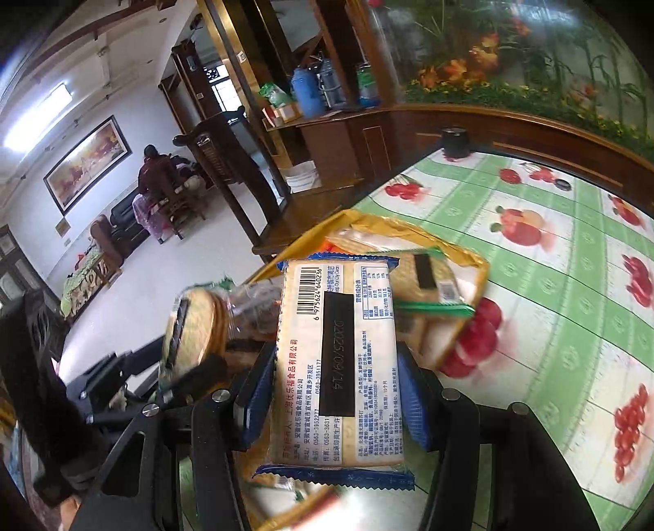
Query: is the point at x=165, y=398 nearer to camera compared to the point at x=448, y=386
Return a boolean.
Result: true
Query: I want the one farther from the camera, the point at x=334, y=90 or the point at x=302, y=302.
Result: the point at x=334, y=90
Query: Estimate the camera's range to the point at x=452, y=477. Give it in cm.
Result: It's roughly 4.1 cm from the lens.
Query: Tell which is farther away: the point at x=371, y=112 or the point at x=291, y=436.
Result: The more distant is the point at x=371, y=112.
